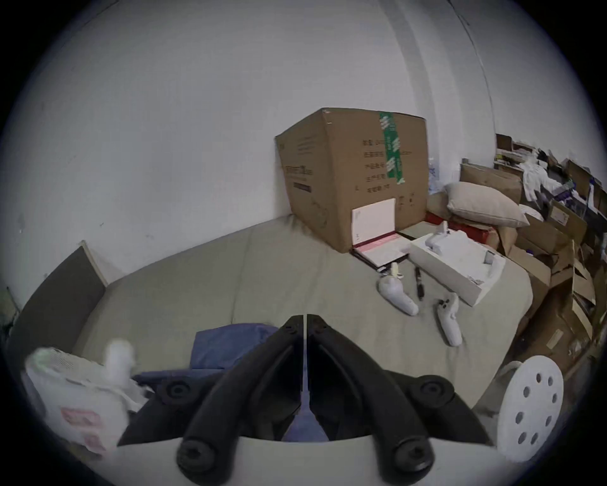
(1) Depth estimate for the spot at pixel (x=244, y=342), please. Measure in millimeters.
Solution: ~357 mm
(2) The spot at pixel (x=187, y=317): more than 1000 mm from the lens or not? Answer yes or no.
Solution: no
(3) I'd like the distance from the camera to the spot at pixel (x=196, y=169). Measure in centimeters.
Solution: ~83.0 cm
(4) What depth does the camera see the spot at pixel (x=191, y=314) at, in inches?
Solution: ~18.7 in
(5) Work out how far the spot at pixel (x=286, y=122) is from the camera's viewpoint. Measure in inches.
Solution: ~35.8 in
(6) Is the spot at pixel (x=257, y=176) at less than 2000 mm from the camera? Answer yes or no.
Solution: yes
